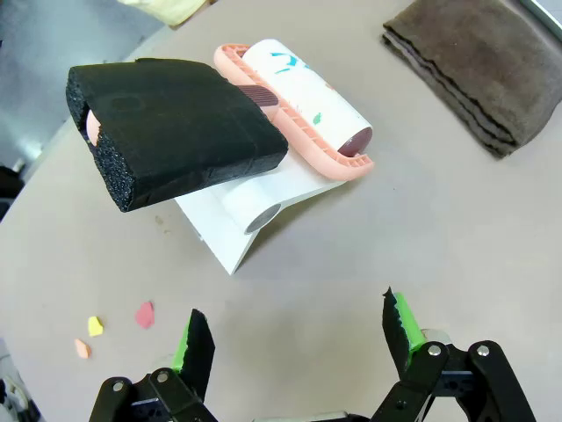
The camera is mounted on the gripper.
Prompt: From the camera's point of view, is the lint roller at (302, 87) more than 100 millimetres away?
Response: Yes

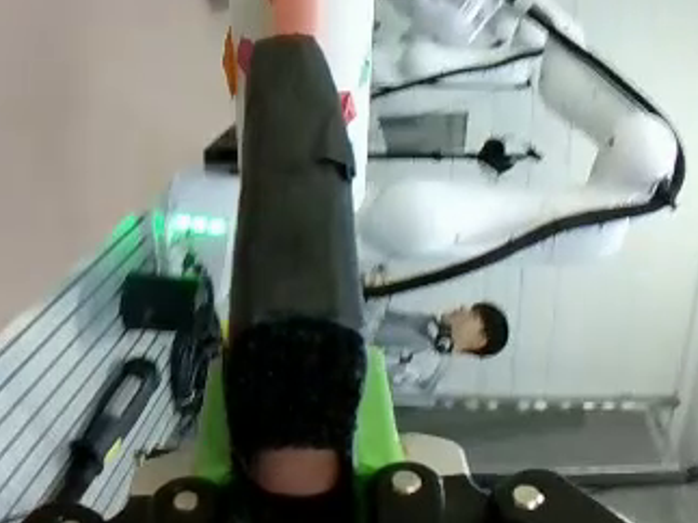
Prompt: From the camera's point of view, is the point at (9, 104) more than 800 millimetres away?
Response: No

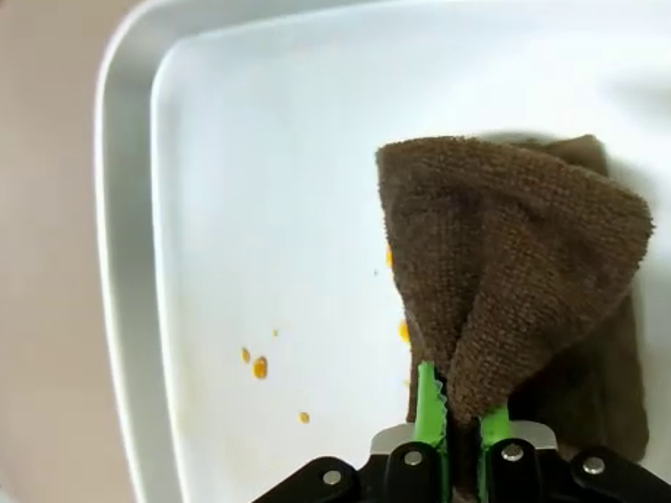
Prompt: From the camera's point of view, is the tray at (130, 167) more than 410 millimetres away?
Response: No

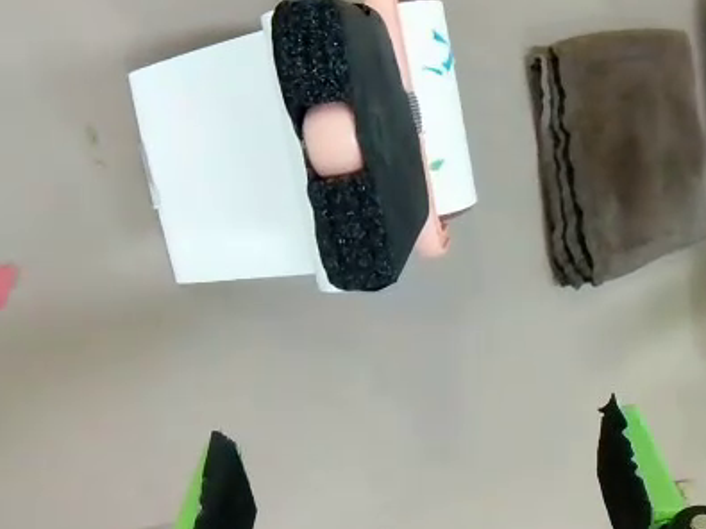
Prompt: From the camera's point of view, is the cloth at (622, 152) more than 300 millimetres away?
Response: Yes

